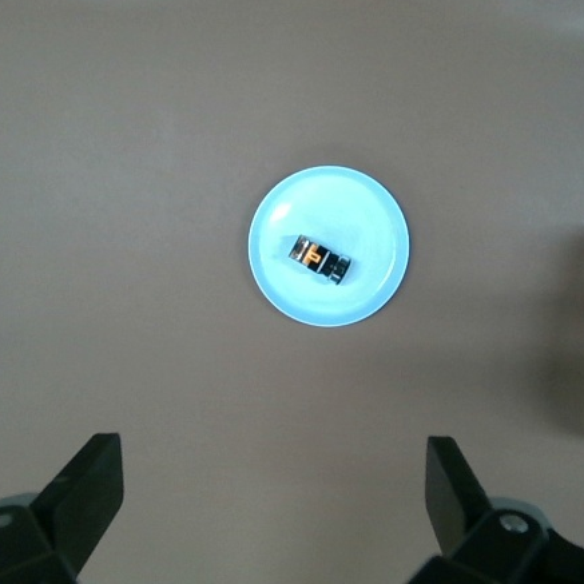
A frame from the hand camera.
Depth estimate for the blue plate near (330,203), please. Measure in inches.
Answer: 24.0 in
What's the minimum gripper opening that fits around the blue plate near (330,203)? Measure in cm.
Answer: 18.7 cm
